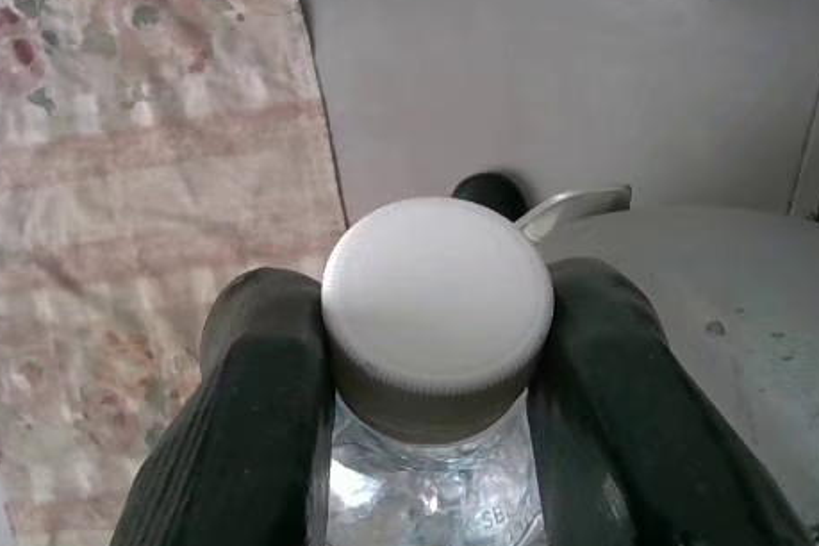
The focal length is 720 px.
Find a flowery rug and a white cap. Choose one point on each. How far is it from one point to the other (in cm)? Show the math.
Flowery rug: at (116, 131), depth ≈ 66.5 cm
White cap: at (438, 300), depth ≈ 8.3 cm
Difference in the image plane ≈ 28.0 cm
Depth difference = 66.5 - 8.3 = 58.2 cm
Distance = sqrt(difference in the image plane^2 + depth difference^2) = sqrt(28.0^2 + 58.2^2) = 64.6 cm
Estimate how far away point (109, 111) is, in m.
0.662
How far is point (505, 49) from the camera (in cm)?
60.6
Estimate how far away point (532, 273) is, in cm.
8.5
